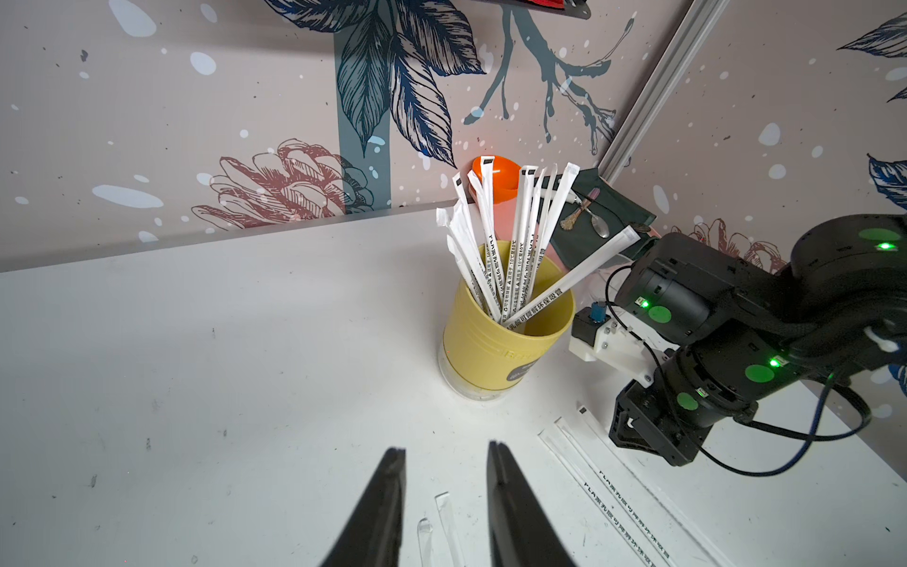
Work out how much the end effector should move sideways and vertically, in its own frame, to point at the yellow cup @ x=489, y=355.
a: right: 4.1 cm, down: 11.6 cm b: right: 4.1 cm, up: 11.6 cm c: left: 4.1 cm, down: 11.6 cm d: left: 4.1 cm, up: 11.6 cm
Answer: a
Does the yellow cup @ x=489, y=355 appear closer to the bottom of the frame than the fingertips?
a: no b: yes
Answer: a
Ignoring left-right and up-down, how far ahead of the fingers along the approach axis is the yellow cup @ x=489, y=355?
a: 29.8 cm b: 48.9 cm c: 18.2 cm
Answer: c
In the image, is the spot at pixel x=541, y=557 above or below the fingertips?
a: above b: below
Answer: b
